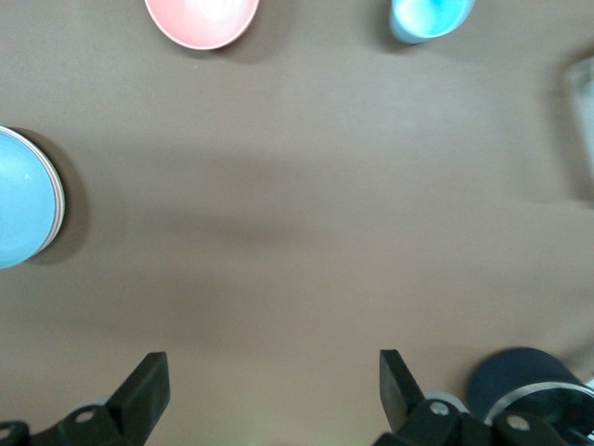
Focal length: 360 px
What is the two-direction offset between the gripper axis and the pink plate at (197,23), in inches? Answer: That's 4.5 inches left and 10.9 inches up.
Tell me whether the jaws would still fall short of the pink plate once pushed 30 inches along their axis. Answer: Nope.
